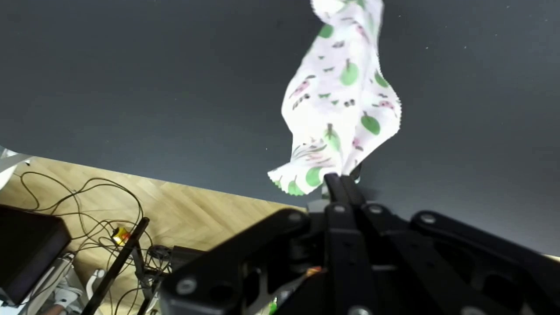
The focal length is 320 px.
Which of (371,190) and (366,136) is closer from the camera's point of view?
(366,136)

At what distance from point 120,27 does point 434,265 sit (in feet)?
1.652

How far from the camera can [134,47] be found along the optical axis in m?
0.472

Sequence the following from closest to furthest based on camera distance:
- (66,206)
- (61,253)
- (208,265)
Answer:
(208,265)
(66,206)
(61,253)

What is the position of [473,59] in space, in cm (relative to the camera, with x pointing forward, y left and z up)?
(41.6, -24.8, 12.9)

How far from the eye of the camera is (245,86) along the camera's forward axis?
48.6 cm

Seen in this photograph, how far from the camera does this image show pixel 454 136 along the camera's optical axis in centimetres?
49.0

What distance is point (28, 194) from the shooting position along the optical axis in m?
2.058

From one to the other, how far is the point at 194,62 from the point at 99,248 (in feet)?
7.696

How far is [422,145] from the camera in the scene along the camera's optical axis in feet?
1.668

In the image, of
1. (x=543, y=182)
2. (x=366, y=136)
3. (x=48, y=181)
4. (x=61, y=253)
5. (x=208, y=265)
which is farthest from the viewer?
(x=61, y=253)

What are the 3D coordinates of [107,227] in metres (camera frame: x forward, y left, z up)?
(2.149, 1.164, -0.457)

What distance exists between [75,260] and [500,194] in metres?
2.854

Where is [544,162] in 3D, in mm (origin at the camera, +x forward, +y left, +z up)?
(498, -407, -6)

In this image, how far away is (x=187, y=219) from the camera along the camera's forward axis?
1.970 meters

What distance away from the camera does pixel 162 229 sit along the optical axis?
207.5 centimetres

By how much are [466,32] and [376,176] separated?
10.01 inches

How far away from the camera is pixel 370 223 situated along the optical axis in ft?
0.390

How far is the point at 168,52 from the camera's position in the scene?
468 mm

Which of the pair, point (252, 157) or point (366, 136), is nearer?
point (366, 136)

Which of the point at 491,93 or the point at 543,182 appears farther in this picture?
the point at 543,182

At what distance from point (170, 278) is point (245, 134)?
46.2 cm

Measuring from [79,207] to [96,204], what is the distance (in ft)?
0.489
